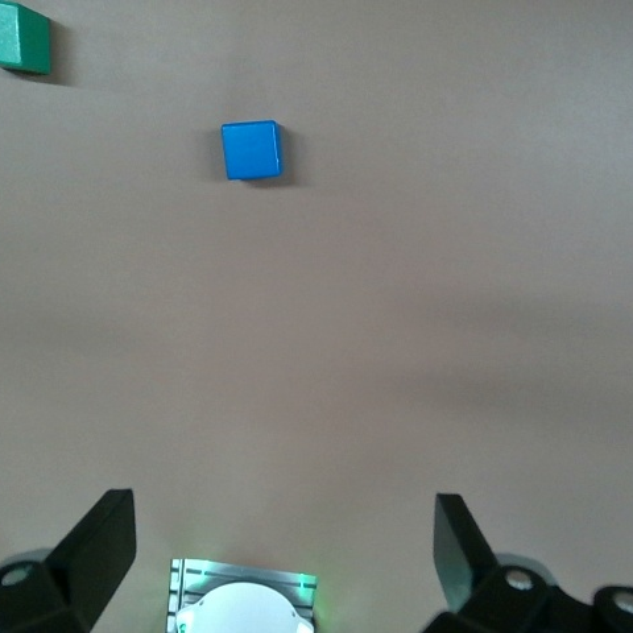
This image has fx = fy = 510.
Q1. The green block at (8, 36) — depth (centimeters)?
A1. 44.0 cm.

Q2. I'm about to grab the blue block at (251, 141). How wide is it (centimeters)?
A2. 5.1 cm.

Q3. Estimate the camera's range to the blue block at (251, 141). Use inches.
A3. 18.4 in.

